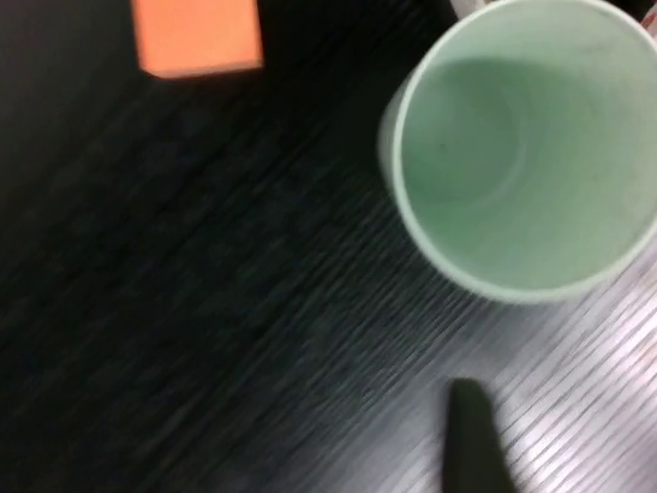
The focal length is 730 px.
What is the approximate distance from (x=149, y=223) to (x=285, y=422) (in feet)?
0.295

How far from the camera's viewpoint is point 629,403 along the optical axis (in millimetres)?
290

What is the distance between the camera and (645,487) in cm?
29.5

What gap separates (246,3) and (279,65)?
1.24 inches

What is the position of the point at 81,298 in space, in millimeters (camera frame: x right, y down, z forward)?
(-89, 19, 261)

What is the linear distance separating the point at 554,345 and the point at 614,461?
5.4cm

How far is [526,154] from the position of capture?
0.875ft

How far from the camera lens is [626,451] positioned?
11.51 inches

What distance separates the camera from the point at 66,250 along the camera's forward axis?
0.259m

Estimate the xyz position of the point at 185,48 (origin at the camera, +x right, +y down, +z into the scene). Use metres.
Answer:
(-0.046, -0.063, 0.233)

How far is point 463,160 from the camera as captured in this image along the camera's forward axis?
0.271 metres

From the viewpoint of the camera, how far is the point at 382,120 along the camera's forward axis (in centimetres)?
26.7

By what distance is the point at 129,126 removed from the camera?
0.845ft

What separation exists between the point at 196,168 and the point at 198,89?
0.028 m

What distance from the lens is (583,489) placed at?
29.2 centimetres

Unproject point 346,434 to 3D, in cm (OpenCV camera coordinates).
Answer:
(0.7, 7.2, 27.9)

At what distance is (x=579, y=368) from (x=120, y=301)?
6.92 inches

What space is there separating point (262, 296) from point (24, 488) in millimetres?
111
